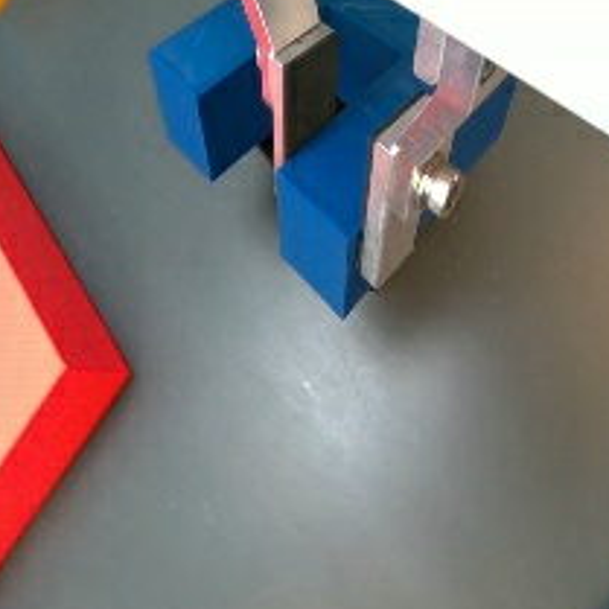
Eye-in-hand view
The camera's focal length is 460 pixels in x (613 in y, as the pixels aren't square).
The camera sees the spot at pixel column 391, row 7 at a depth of 194 mm.
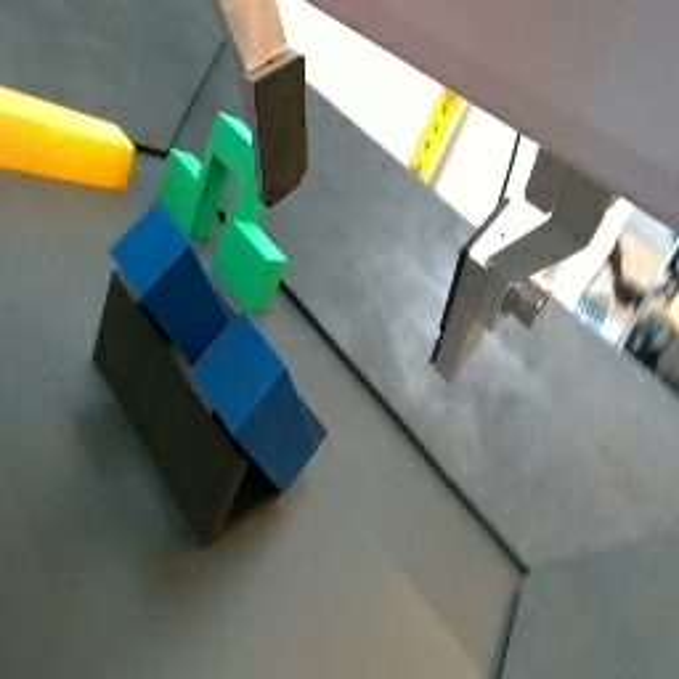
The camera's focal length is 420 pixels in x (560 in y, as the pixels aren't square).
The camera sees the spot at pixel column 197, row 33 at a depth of 582 mm.
